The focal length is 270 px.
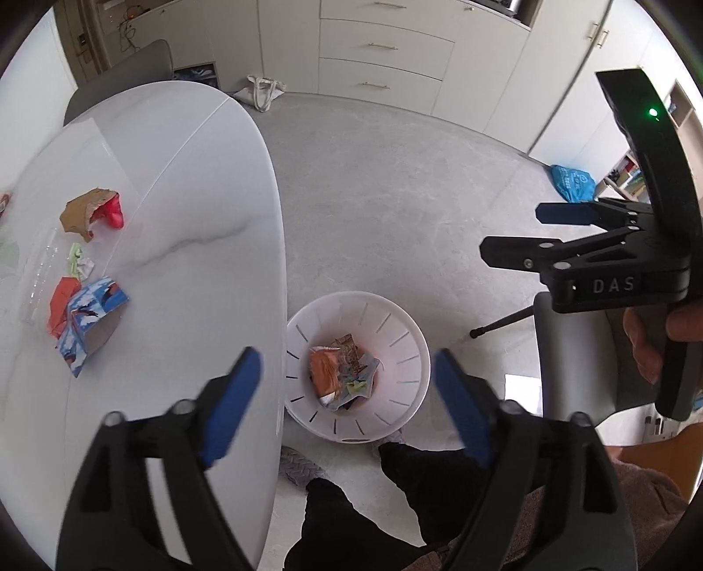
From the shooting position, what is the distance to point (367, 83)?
1.39m

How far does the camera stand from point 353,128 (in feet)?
4.66

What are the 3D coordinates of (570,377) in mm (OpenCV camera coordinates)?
(603, 243, 513)

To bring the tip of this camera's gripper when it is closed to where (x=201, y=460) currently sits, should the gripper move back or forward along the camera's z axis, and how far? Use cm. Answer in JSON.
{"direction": "back", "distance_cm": 7.5}

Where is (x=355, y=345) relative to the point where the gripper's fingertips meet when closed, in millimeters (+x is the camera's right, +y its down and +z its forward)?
(21, 106, 504)

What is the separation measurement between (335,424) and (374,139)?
4.776ft

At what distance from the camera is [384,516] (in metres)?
0.71

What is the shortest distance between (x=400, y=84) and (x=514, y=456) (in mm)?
1890

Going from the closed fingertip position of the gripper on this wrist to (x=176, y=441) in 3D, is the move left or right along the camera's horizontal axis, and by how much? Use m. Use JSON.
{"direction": "left", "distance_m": 0.046}

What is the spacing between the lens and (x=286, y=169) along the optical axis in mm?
1253

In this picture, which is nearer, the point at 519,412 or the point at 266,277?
the point at 519,412

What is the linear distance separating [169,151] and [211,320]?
265mm

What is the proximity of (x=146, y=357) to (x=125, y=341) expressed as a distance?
1.29 inches

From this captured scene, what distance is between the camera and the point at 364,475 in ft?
2.53

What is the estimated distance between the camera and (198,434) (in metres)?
0.06

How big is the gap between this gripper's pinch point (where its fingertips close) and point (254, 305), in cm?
11.3

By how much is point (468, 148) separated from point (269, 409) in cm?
180.9

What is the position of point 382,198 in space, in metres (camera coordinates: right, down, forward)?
(0.164, -0.411, 1.218)

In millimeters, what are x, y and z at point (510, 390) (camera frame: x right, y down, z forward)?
(683, 435, 925)

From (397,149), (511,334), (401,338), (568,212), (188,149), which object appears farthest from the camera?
(397,149)

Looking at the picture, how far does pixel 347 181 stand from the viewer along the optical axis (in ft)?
4.08

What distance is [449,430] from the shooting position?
852mm

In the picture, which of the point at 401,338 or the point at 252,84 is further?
the point at 252,84

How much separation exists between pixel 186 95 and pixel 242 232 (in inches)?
15.28

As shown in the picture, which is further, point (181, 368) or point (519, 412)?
point (181, 368)

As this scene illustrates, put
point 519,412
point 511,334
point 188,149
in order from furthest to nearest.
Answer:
point 511,334, point 188,149, point 519,412

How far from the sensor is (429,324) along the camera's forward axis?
100.5 cm
